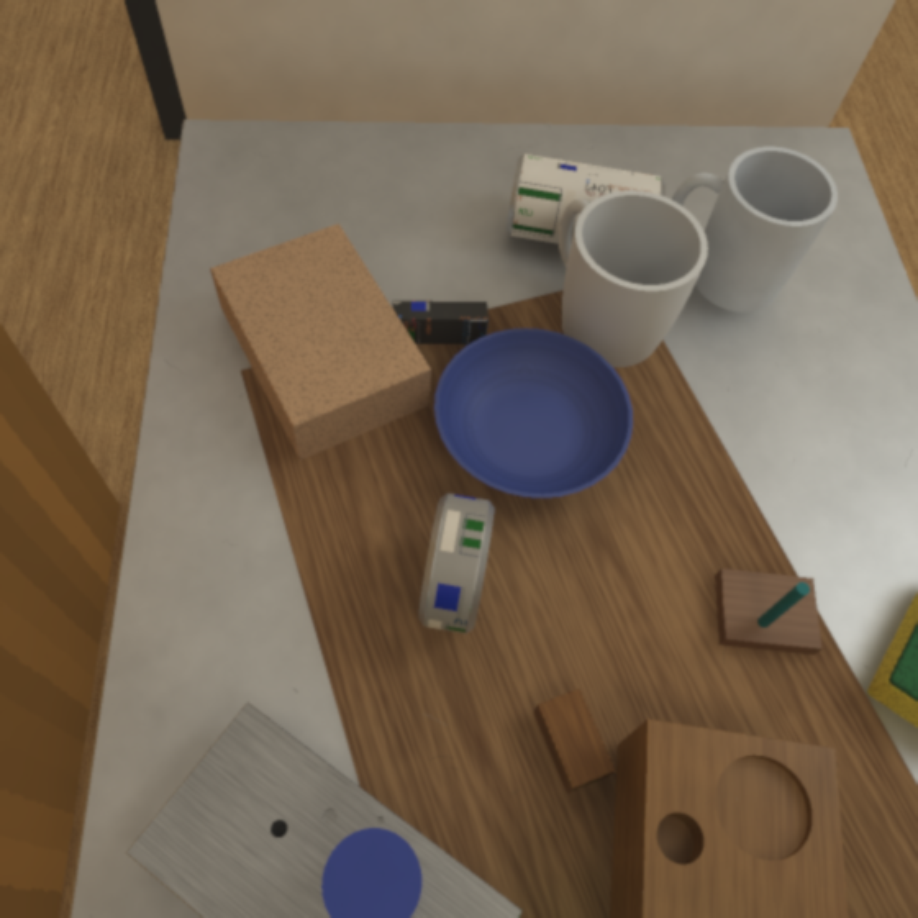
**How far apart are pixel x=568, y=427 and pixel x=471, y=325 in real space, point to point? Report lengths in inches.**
4.3

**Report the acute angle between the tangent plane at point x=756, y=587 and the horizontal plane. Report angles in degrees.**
0

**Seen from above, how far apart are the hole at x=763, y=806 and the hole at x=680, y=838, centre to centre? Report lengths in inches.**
1.9

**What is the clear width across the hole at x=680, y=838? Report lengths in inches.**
1.0

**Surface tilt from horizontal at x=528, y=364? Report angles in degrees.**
39

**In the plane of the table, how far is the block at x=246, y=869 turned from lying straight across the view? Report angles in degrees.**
34

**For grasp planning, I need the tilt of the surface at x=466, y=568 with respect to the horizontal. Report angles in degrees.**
25

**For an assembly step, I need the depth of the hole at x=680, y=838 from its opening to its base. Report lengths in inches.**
0.7

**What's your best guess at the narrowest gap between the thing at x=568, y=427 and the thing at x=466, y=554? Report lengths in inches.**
0.8

